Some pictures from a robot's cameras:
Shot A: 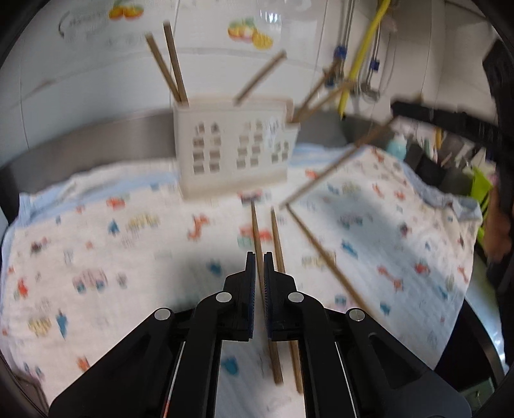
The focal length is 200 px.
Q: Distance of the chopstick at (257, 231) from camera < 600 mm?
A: yes
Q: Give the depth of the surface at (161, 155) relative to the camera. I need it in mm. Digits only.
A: 330
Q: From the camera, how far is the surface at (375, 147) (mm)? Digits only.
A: 592
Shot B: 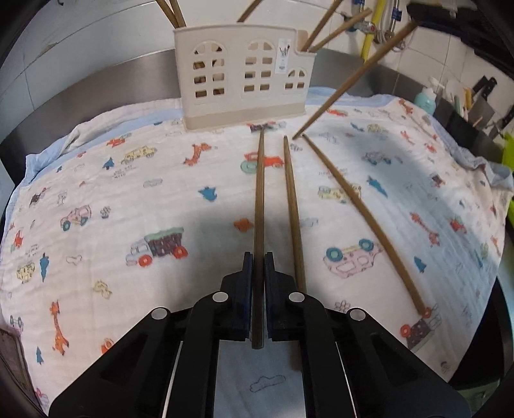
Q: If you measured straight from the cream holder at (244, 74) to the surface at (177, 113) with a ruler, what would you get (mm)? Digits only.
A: 140
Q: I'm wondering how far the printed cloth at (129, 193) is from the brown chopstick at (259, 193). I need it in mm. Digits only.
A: 132
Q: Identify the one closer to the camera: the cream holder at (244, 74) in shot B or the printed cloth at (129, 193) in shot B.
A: printed cloth
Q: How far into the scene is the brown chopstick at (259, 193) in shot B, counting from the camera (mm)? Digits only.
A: 175
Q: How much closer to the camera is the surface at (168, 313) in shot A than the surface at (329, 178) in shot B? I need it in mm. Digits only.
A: 131
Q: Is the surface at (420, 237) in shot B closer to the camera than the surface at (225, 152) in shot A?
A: yes
